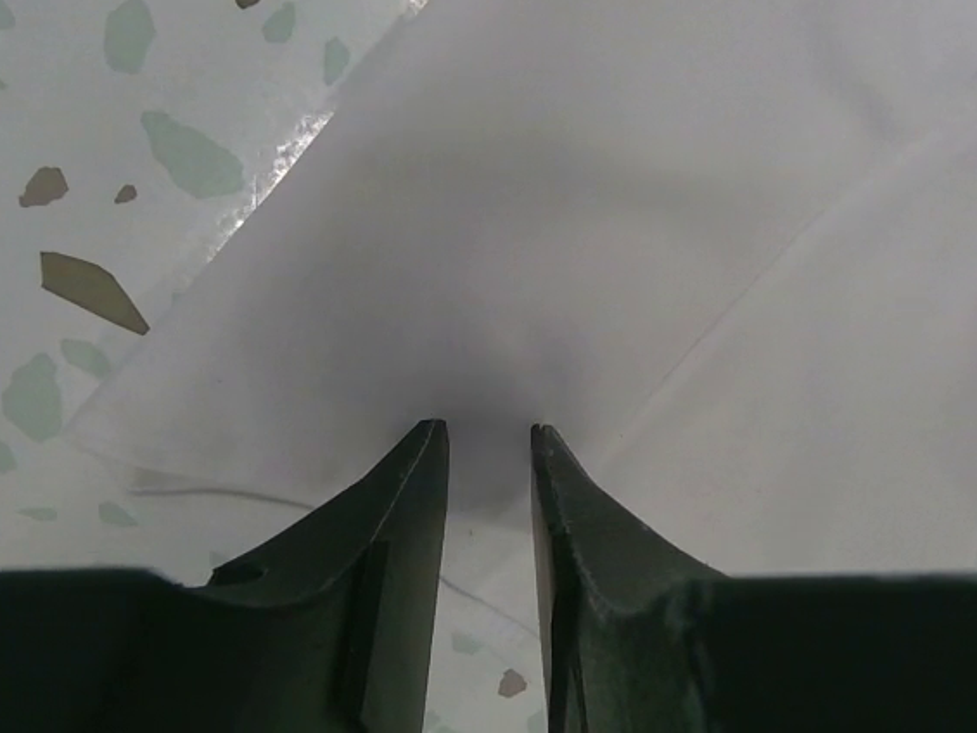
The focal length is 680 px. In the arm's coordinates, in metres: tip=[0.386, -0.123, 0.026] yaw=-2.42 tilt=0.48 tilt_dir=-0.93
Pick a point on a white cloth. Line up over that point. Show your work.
White cloth: pixel (696, 189)
Spot straight below the gripper: (487, 403)
Error right in the image ≈ 0.046 m
Error up in the image ≈ 0.051 m
Image right, in the arm's axes = (cos(yaw), sin(yaw)) = (cos(-2.42), sin(-2.42)) = (-0.751, -0.661)
Image up, in the arm's axes = (-sin(yaw), cos(yaw)) = (0.661, -0.751)
Move = error right × image right + error up × image up = 0.046 × (-0.751, -0.661) + 0.051 × (0.661, -0.751) = (-0.001, -0.069) m
Goal = tip + move = (0.386, -0.123) + (-0.001, -0.069) = (0.385, -0.192) m
Distance to move = √((-0.001)² + (-0.069)²) = 0.069 m
Already lined up (within 0.02 m)? 0.069 ≥ 0.02, so no
